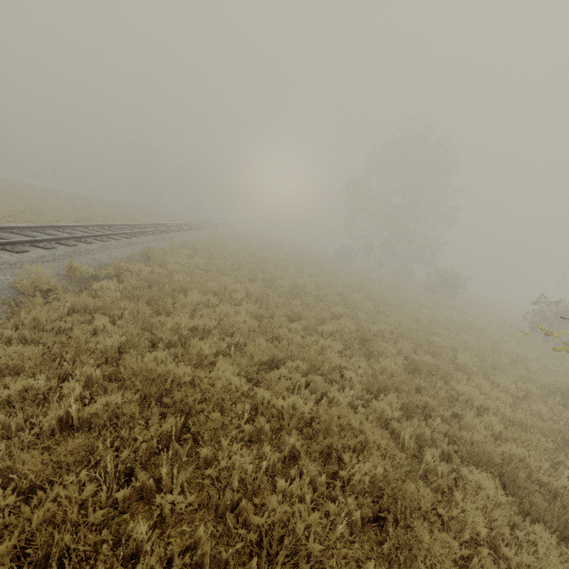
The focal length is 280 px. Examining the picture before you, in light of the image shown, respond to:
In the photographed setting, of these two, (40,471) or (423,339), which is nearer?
(40,471)

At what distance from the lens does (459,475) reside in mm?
4555

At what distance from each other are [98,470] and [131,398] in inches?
49.0

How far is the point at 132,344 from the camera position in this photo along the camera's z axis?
18.4ft

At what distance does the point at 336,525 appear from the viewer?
3.19 metres

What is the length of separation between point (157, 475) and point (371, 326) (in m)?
8.03

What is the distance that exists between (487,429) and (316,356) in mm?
3501

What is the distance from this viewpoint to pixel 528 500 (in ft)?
13.3

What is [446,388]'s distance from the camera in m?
6.73

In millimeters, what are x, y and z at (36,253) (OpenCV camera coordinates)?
(-7139, -884, 8203)

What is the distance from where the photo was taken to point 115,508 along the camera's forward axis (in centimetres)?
294

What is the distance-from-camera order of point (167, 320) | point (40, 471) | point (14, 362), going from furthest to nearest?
point (167, 320), point (14, 362), point (40, 471)

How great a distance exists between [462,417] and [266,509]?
529 centimetres

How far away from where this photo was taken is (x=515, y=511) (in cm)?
392

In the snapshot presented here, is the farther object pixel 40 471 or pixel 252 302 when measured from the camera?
pixel 252 302

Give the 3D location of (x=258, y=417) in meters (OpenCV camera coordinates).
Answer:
(-0.41, 2.08, 4.46)

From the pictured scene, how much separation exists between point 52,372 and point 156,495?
8.77 feet

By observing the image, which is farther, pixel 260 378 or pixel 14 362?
pixel 260 378

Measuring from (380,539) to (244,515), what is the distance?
1611 mm

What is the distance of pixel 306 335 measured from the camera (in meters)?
8.20

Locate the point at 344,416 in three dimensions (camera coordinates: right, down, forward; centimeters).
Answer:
(98, 216, 465)

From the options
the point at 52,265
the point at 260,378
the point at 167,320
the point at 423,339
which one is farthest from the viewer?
the point at 423,339

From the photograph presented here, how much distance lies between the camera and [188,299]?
313 inches
